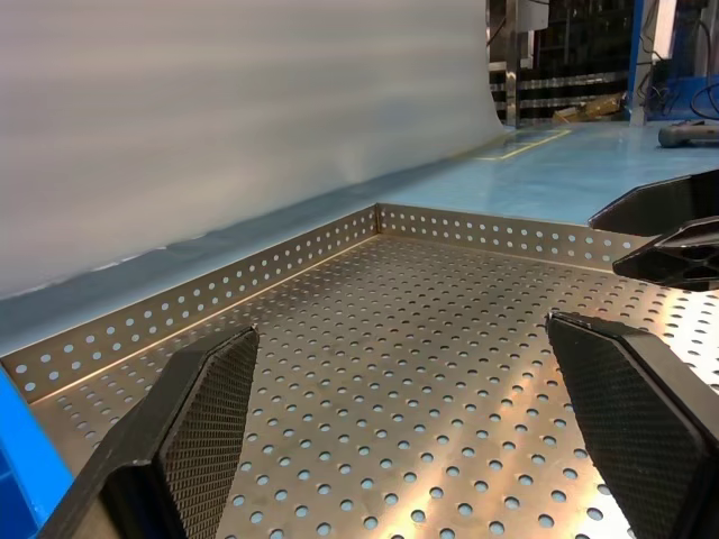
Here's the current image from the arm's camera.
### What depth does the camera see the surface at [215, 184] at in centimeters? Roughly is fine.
63 cm

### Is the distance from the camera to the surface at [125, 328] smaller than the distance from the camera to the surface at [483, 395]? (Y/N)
N

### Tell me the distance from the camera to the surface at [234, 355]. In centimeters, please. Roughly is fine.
9 cm

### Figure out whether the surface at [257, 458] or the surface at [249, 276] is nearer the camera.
The surface at [257, 458]

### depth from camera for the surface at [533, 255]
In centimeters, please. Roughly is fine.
45 cm

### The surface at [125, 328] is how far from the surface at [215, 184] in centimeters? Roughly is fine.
32 cm

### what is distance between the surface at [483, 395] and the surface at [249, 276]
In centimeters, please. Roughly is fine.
26 cm

